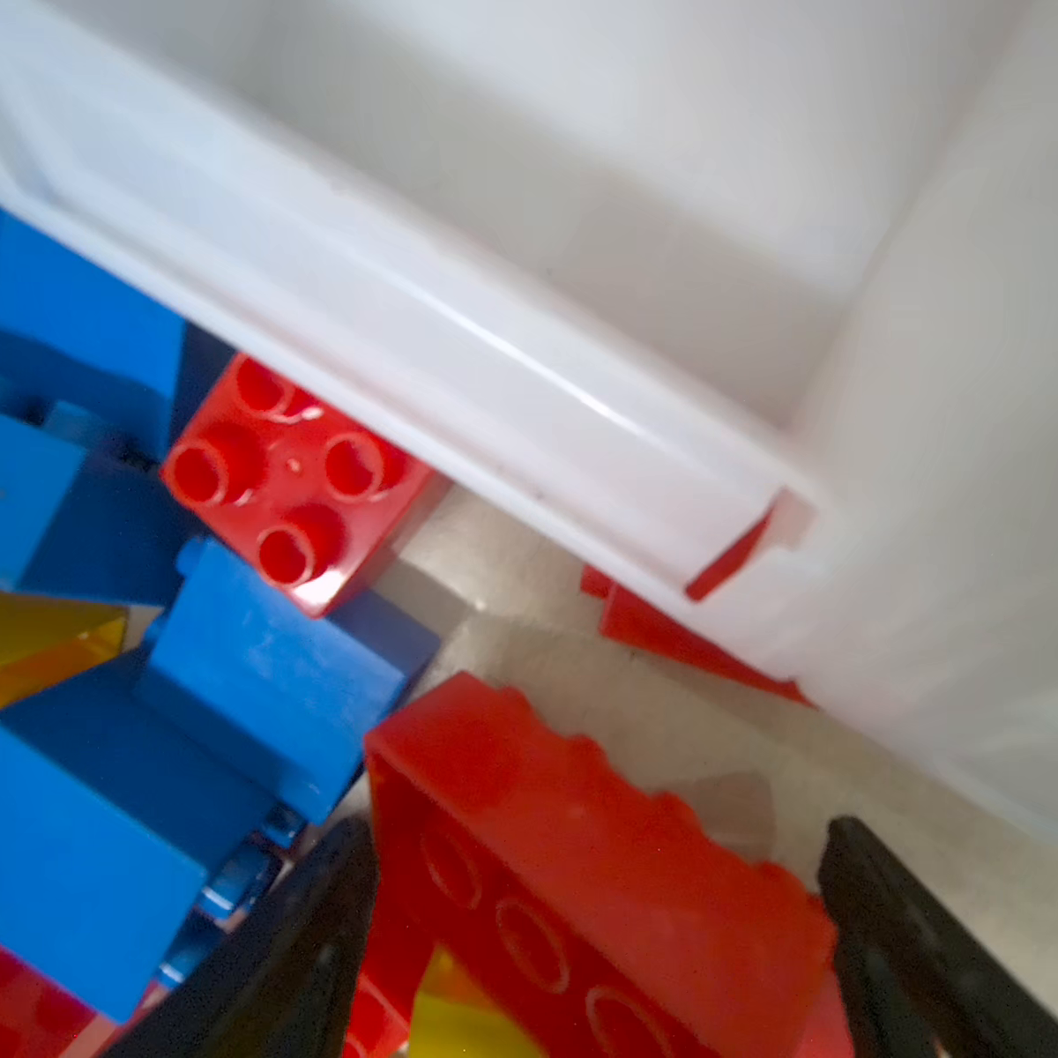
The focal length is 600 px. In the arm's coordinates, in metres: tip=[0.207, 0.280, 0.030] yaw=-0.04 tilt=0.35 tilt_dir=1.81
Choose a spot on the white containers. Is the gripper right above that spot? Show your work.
White containers: at (404, 302)
Spot straight below the gripper: (592, 861)
Error right in the picture: about -0.017 m
Error up in the picture: about 0.074 m
Picture right, in the arm's axes = (cos(yaw), sin(yaw)) = (cos(-0.04), sin(-0.04)) = (0.999, -0.040)
Picture up, in the arm's axes = (-sin(yaw), cos(yaw)) = (0.040, 0.999)
Move = error right * picture right + error up * picture up = -0.017 * (0.999, -0.040) + 0.074 * (0.040, 0.999) = (-0.014, 0.075) m
New position = tip + move = (0.207, 0.280) + (-0.014, 0.075) = (0.193, 0.355) m
Length of the move = sqrt((-0.014)^2 + 0.075^2) = 0.076 m
Lined up (within 0.02 m)? 0.076 >= 0.02, so no
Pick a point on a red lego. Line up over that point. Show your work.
Red lego: at (298, 477)
Spot straight below the gripper: (592, 861)
Error right in the picture: about -0.045 m
Error up in the picture: about 0.056 m
Picture right, in the arm's axes = (cos(yaw), sin(yaw)) = (cos(-0.04), sin(-0.04)) = (0.999, -0.040)
Picture up, in the arm's axes = (-sin(yaw), cos(yaw)) = (0.040, 0.999)
Move = error right * picture right + error up * picture up = -0.045 * (0.999, -0.040) + 0.056 * (0.040, 0.999) = (-0.043, 0.058) m
New position = tip + move = (0.207, 0.280) + (-0.043, 0.058) = (0.164, 0.338) m
Length of the move = sqrt((-0.043)^2 + 0.058^2) = 0.072 m
Already lined up (within 0.02 m)? 0.072 >= 0.02, so no
